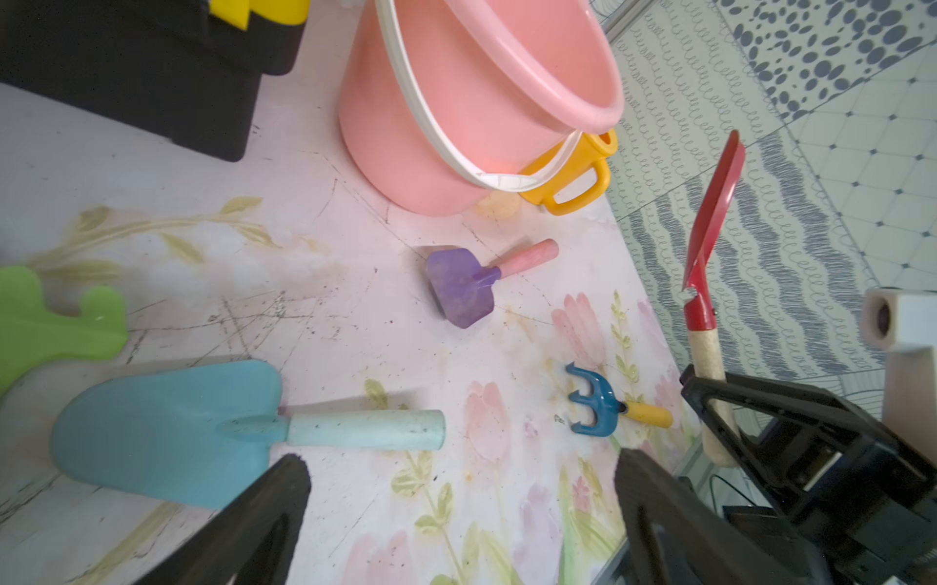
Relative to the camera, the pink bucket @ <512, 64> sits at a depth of 179 mm.
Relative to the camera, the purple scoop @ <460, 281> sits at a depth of 331 mm.
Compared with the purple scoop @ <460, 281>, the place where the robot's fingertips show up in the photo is lower.
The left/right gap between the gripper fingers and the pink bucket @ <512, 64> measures 28 mm to the right.
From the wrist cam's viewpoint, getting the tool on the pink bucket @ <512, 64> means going up.
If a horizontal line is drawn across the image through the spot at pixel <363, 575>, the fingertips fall above it.
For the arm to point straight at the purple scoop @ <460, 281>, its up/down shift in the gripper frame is 58 mm down.
